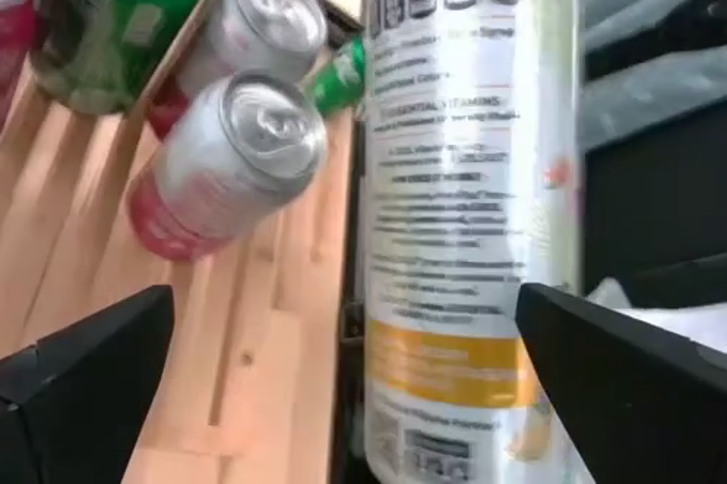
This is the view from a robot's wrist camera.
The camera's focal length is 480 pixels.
<question>The gripper must shift which way to line up with the white canned beverage at column 471, row 228, left or right? Reply in plain English.</question>
<answer>Right.</answer>
<question>Move the jaws to point at the green can at column 117, row 2: how far each way? In mm, please. A rough figure will do. Reply in plain English.</question>
<answer>Jog 93 mm left and 76 mm up.</answer>
<question>After a 100 mm push forward along its pointing axis, is the end effector still shy of the green can at column 117, row 2? Reply YES or NO.</question>
<answer>YES</answer>
<question>what depth is the white canned beverage at column 471, row 228 at
In mm, please. A rough figure will do. Reply in plain English.</question>
<answer>Roughly 113 mm.</answer>
